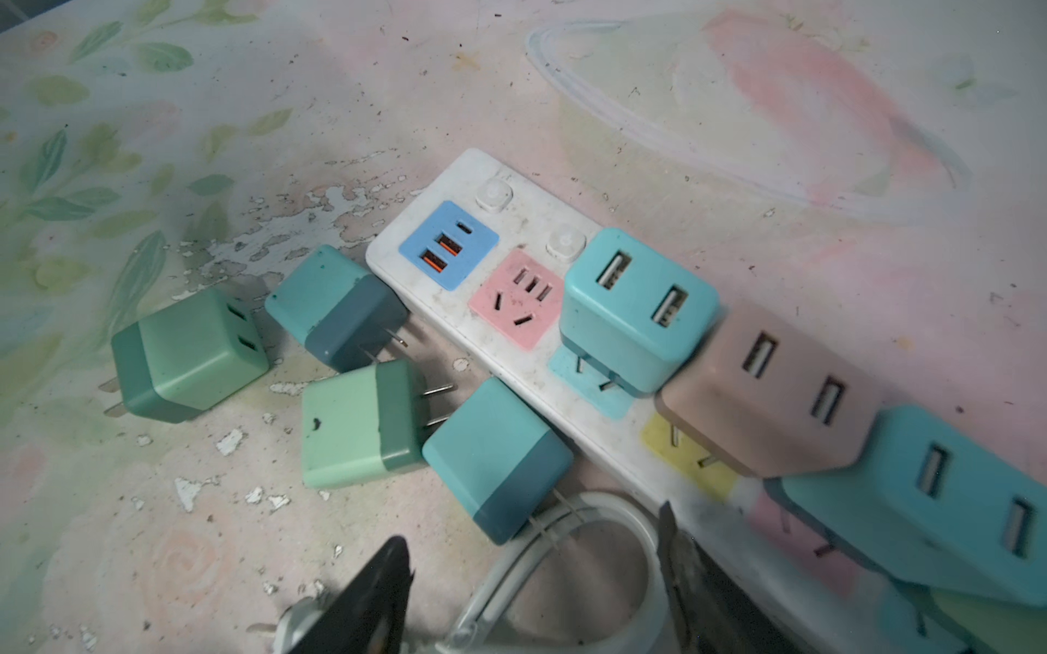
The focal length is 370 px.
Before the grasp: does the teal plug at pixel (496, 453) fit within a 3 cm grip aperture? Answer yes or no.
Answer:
No.
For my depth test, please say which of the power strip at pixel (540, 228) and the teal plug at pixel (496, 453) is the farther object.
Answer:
The power strip.
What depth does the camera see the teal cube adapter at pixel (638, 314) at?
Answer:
About 101 mm.
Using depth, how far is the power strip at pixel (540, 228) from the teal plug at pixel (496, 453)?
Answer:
About 94 mm.
